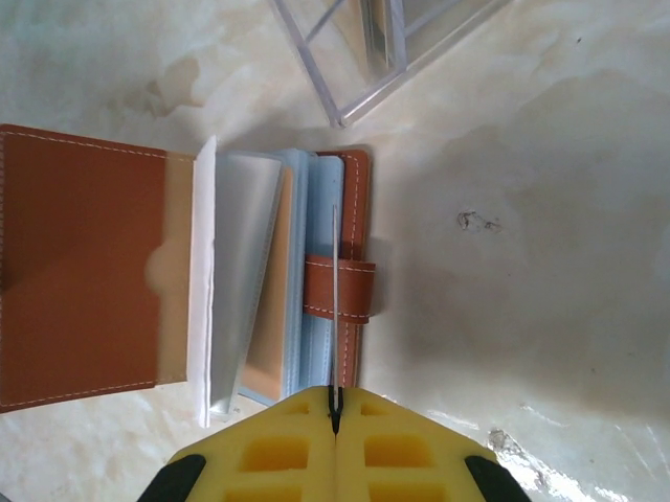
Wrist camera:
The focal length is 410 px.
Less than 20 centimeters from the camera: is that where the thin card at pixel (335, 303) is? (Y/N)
Y

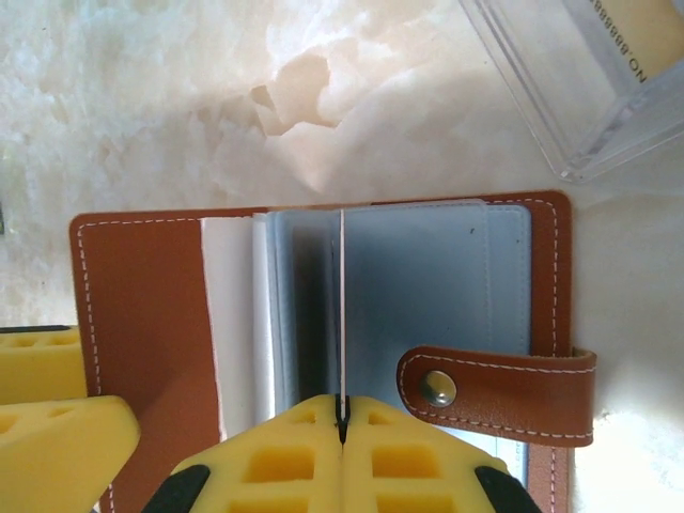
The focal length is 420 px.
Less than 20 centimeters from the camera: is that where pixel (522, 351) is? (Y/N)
Y

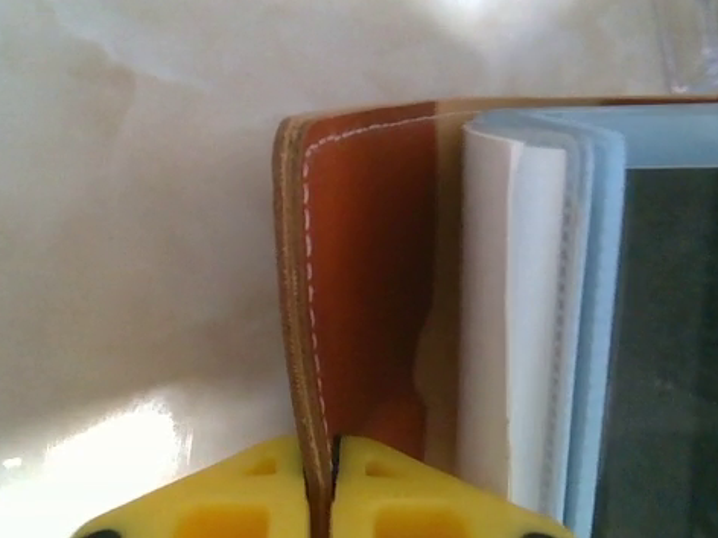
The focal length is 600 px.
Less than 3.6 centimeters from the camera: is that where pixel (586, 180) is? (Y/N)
N

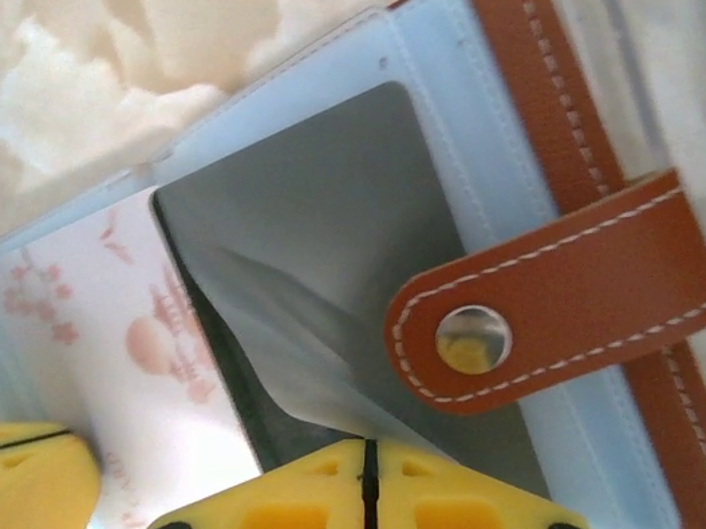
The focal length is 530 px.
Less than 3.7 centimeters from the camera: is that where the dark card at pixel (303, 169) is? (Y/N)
N

